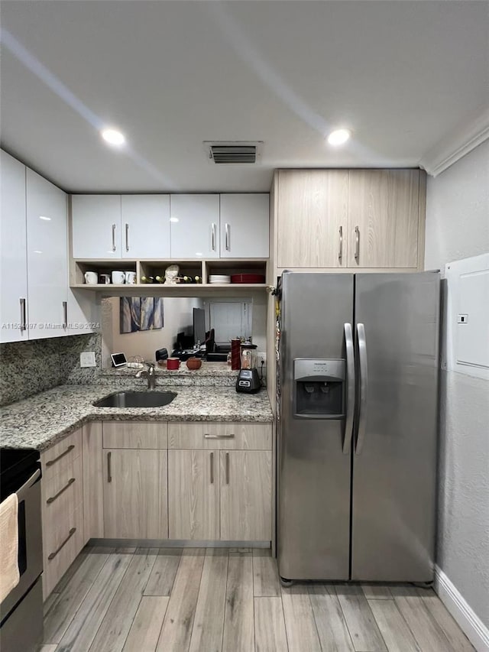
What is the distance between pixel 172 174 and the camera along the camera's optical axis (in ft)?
7.12

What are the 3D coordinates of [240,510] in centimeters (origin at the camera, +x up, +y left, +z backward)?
(-118, 3, -211)

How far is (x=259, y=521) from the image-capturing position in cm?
211

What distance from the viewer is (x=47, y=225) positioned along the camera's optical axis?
7.21ft

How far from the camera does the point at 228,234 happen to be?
244 centimetres

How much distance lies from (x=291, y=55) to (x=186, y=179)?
3.99ft

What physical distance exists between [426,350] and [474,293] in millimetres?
383

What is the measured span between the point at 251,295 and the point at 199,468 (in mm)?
1385

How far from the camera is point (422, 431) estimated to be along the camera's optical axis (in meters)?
1.85

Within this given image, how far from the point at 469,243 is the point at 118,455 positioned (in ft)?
7.70

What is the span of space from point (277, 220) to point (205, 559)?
218cm

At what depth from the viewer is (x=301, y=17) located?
1.01m

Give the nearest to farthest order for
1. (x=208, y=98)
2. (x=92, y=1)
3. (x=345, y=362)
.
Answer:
(x=92, y=1)
(x=208, y=98)
(x=345, y=362)

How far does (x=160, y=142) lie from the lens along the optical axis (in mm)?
1755

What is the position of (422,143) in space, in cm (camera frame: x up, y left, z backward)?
(97, -95, -176)

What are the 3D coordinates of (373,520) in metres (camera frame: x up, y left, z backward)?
(-1.10, -0.73, -1.87)

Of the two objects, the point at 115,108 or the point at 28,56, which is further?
the point at 115,108

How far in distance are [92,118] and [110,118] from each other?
0.08 metres

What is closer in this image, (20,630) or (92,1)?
(92,1)

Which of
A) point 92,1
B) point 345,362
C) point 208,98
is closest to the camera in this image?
point 92,1

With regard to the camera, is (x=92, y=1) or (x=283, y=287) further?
(x=283, y=287)

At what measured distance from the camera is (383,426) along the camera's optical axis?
184cm

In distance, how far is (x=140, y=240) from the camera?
2.46 m
